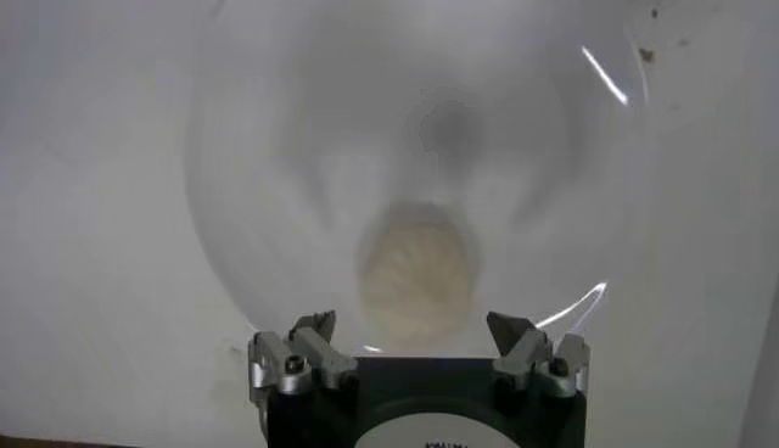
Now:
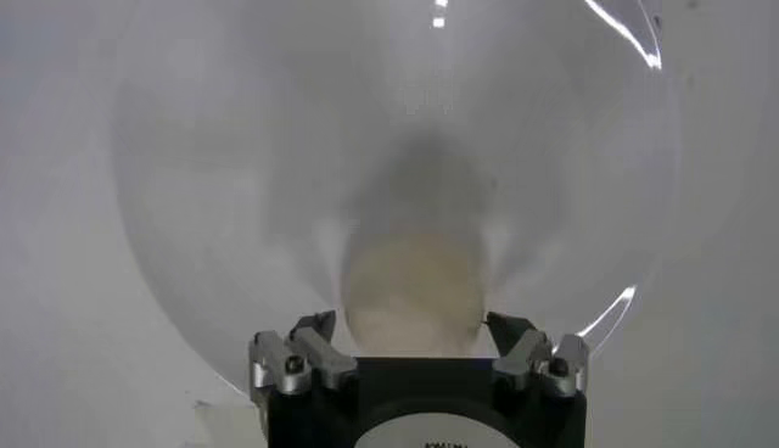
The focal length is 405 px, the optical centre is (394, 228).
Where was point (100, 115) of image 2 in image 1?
[164, 103]
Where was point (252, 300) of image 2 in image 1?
[279, 268]
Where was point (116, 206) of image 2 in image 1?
[172, 181]
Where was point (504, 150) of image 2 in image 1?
[503, 158]
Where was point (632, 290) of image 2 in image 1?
[603, 285]
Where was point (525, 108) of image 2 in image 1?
[524, 123]
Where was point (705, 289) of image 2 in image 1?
[669, 292]
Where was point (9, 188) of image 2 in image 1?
[88, 159]
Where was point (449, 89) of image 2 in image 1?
[460, 102]
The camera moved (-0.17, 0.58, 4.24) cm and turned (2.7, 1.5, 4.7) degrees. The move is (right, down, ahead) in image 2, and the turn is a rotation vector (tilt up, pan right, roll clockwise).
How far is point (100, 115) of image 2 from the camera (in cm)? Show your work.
Match in image 1: (164, 103)
Lens distortion: small
Corrected for the turn = (164, 103) rotated by (-2.7, -1.5, -4.7) degrees = (144, 141)
Shift in x = 144 - 100 = 44 px
Pixels from centre = 144 - 394 = -250 px
Depth = (focal length * move right - pixels from centre * move ahead) / shift = (405 * (-0.17) - (-250) * 4.24) / 44 = (-68.85 - (-1060)) / 44 = 991.15 / 44 = 22.5 cm
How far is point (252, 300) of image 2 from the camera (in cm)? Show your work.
Match in image 1: (279, 268)
Lens distortion: small
Corrected for the turn = (279, 268) rotated by (-2.7, -1.5, -4.7) degrees = (271, 298)
Shift in x = 271 - 252 = 19 px
Pixels from centre = 271 - 394 = -123 px
Depth = (focal length * move right - pixels from centre * move ahead) / shift = (405 * (-0.17) - (-123) * 4.24) / 19 = (-68.85 - (-521.52)) / 19 = 452.67 / 19 = 23.8 cm
